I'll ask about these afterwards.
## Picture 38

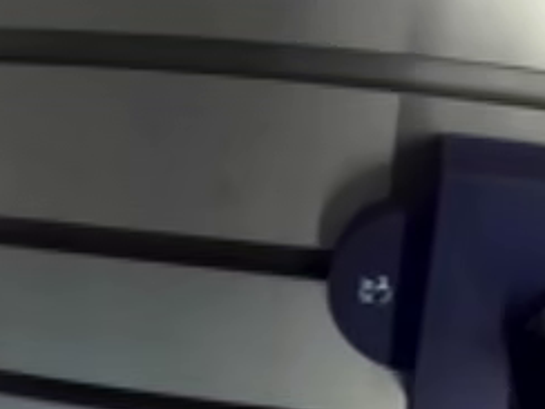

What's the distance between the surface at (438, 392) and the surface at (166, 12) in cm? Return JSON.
{"answer_cm": 10.6}

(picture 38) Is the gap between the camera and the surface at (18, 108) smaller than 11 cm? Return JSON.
{"answer": false}

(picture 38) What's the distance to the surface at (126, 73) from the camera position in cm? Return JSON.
{"answer_cm": 19.9}

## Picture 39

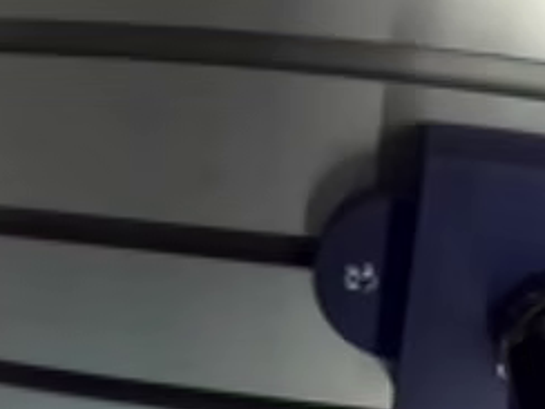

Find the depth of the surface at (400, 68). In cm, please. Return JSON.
{"answer_cm": 19.4}

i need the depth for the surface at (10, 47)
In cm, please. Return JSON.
{"answer_cm": 20.6}

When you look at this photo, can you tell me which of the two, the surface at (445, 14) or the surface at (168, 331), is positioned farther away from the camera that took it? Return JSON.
{"answer": "surface at (168, 331)"}

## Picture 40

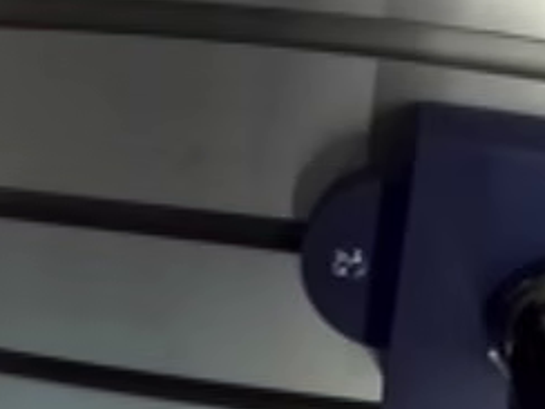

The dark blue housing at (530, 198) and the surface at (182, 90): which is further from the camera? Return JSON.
{"answer": "surface at (182, 90)"}

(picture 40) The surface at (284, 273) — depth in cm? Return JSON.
{"answer_cm": 20.9}

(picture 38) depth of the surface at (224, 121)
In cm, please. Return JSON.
{"answer_cm": 19.9}

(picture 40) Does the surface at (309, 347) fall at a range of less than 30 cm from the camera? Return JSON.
{"answer": true}

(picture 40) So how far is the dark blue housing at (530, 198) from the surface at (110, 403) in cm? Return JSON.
{"answer_cm": 13.4}

